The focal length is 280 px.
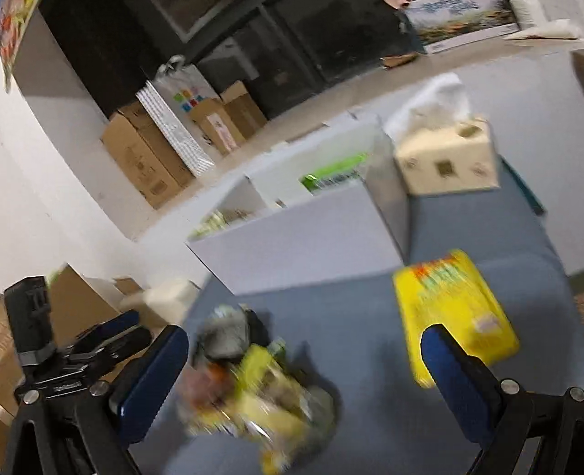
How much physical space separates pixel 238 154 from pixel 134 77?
0.895m

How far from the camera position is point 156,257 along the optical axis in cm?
98.0

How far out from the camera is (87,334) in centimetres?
25.1

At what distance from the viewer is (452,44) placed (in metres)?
0.520

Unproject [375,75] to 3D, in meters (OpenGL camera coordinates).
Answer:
(0.228, 0.453, -0.664)

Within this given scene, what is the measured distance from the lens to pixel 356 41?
31.55 inches

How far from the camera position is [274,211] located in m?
0.311

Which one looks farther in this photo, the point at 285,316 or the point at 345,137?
the point at 345,137

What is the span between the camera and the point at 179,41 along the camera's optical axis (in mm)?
971

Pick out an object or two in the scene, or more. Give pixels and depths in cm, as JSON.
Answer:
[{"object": "yellow packet", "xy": [453, 310], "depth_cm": 21.1}, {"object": "tissue box", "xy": [449, 159], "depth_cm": 30.8}, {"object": "white box", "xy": [307, 237], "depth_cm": 32.0}]

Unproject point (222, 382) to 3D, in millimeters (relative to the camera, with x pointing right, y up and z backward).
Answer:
(-78, -160, -276)

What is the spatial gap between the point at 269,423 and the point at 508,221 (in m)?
0.321

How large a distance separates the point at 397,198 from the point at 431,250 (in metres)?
0.077

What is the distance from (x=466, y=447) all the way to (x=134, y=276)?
133.8cm

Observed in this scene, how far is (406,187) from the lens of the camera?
0.381 meters

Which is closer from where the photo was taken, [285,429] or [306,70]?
[285,429]

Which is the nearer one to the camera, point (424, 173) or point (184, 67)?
point (424, 173)

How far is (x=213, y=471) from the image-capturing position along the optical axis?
0.221 metres
